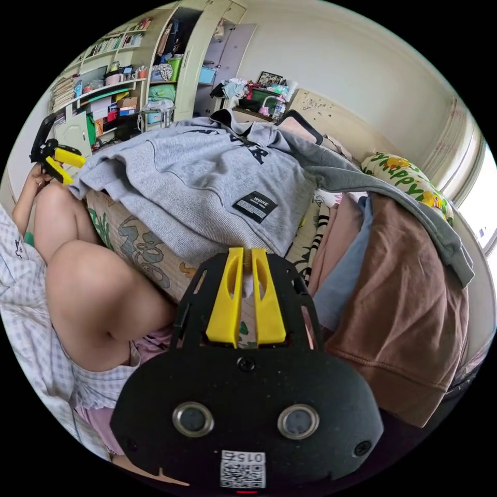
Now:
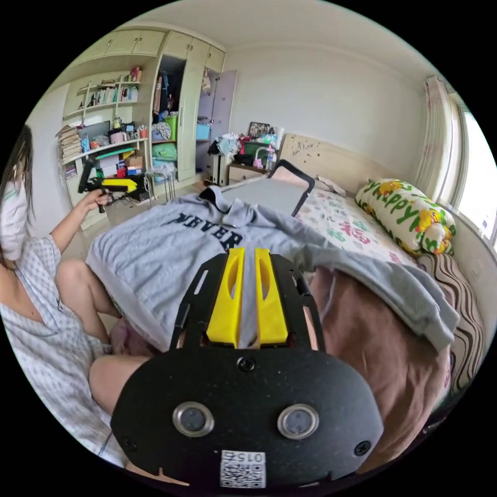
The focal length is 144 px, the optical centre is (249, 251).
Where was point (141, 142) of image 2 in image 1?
[138, 82]
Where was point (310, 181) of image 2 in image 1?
[319, 137]
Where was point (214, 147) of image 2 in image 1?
[218, 89]
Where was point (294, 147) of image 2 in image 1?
[305, 102]
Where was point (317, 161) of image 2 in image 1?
[327, 121]
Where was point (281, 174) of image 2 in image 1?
[290, 124]
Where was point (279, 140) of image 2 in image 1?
[290, 92]
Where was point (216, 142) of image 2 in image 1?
[221, 85]
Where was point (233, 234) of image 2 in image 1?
[258, 149]
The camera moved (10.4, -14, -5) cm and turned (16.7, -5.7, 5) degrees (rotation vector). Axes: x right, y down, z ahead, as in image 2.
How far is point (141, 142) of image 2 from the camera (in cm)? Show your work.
Same point in image 1: (138, 82)
Lens distortion: too large to triangulate
Depth ≈ 155.5 cm
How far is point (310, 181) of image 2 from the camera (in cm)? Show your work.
Same point in image 1: (319, 137)
Lens distortion: too large to triangulate
Depth ≈ 169.8 cm
